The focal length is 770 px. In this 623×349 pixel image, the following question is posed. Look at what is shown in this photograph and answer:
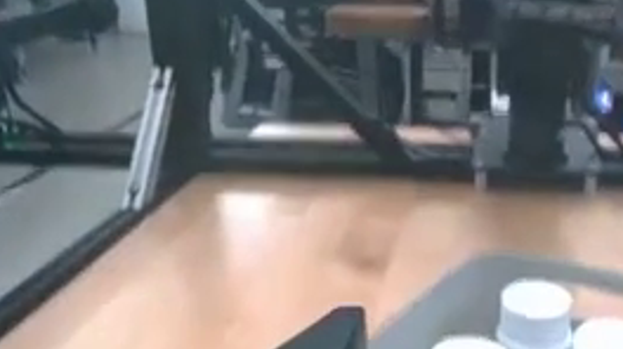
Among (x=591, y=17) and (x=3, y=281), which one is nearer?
(x=591, y=17)

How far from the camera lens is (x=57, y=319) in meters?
0.56

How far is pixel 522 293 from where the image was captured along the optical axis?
38.1 cm

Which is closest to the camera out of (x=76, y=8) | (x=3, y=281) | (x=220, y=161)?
(x=3, y=281)

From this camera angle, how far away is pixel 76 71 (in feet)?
3.17

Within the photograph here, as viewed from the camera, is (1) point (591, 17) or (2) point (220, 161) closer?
(1) point (591, 17)

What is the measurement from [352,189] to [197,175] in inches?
7.01

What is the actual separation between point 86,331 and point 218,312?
8.6 cm

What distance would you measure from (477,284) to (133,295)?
280 millimetres

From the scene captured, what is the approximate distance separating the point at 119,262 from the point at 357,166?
0.27m

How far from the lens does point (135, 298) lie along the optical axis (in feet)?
1.92

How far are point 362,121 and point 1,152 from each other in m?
0.41

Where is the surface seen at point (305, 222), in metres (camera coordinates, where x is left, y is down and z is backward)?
(0.003, 0.044, -0.693)

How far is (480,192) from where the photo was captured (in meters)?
0.74

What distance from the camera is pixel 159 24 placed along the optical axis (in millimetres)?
793

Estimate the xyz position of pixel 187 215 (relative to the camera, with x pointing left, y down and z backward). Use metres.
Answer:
(0.110, 0.039, -0.733)

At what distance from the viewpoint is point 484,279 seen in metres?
0.41

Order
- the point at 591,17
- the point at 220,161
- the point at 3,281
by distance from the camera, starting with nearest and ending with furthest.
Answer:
the point at 591,17 < the point at 3,281 < the point at 220,161

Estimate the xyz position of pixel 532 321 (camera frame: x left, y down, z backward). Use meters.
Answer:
(-0.110, 0.073, -0.365)

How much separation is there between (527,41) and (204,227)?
32.5 centimetres

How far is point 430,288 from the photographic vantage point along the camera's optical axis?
0.39 meters

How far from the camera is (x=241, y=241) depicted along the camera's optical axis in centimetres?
66.4

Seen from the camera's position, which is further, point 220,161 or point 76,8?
point 76,8
